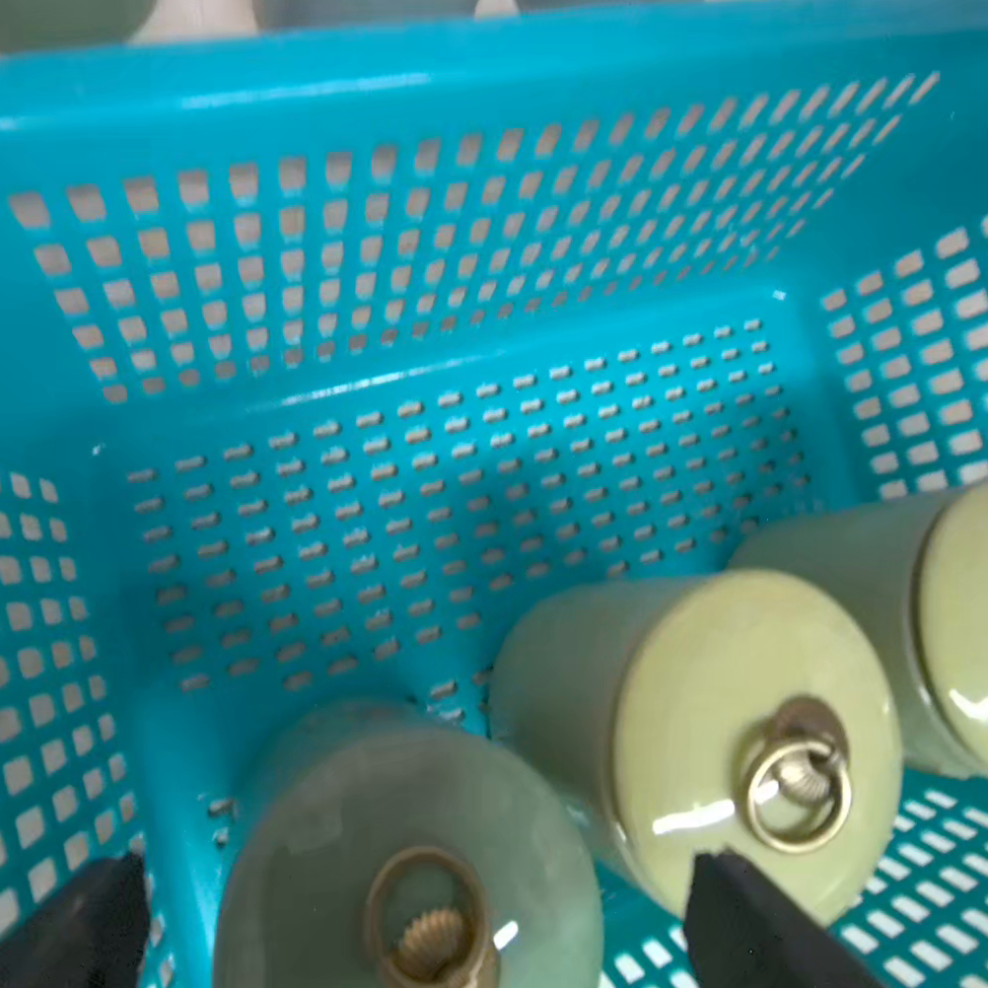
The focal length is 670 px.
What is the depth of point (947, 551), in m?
0.178
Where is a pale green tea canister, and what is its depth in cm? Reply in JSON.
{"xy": [406, 952], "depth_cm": 12.1}
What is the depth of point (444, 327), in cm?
22.7
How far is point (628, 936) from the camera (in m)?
0.219
